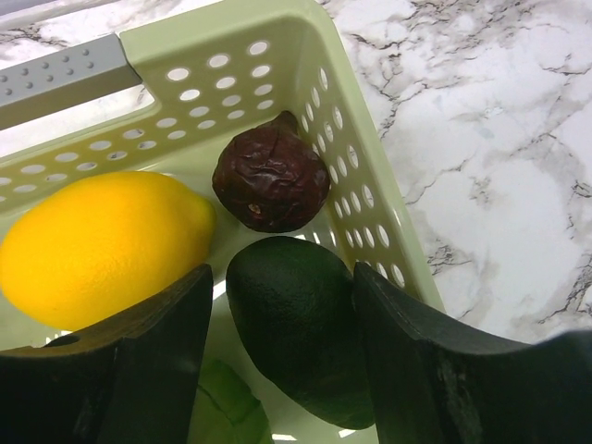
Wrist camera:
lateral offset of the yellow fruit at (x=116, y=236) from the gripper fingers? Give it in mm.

left: 58 mm

